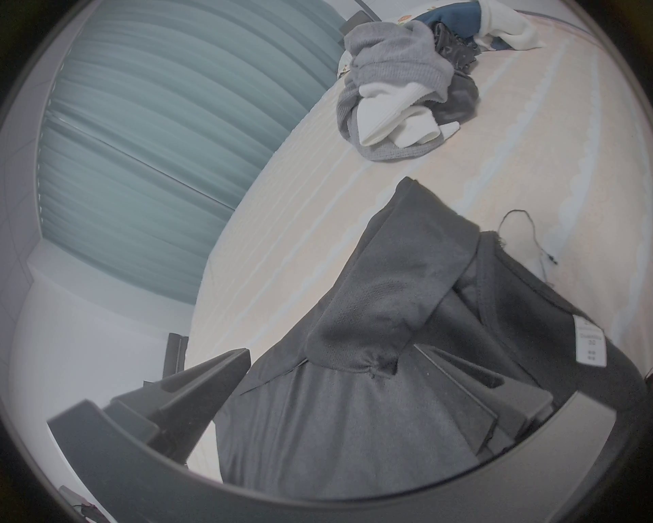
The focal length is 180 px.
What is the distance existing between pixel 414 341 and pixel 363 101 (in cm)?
25.1

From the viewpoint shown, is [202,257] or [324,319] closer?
[324,319]

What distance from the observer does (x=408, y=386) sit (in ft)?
0.320

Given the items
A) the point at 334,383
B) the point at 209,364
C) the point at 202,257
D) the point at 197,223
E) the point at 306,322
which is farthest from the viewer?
the point at 202,257

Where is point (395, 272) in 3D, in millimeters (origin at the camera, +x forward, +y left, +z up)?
(105, -44, -7)

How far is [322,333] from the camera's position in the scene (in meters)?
0.131

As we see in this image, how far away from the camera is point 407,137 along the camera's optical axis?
0.157 meters

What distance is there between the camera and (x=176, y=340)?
165.9 cm

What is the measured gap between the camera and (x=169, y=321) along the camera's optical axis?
171.2 cm

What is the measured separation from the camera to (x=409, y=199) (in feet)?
0.362

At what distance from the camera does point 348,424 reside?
0.368ft

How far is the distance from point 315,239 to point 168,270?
87.78 inches

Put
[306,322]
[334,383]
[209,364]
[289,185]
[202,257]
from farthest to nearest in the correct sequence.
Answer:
[202,257] > [289,185] > [306,322] > [334,383] > [209,364]

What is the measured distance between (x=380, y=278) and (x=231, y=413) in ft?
1.173

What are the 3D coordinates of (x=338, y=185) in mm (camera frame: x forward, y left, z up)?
(261, -20, 118)

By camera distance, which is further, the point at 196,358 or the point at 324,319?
the point at 196,358

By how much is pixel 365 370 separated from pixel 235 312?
36.0cm

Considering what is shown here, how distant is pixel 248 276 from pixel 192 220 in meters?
1.442

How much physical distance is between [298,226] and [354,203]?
0.119 metres

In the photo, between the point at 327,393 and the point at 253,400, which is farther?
the point at 253,400

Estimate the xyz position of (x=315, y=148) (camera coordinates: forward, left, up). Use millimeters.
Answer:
(411, 25, 293)

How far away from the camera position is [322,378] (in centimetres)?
14.8

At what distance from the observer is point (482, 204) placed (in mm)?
107
